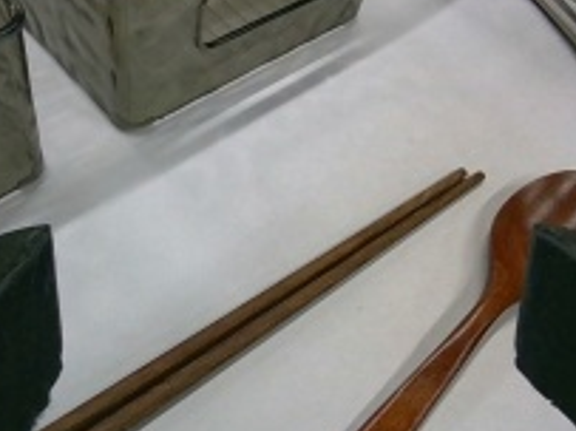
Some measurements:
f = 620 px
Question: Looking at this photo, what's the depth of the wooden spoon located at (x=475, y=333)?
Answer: ~22.9 cm

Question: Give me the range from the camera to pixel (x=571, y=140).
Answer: ~30.9 cm

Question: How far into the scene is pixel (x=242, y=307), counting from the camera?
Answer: ~22.1 cm

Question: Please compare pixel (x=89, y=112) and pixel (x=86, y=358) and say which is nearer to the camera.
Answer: pixel (x=86, y=358)

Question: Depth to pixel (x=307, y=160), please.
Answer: ~27.0 cm

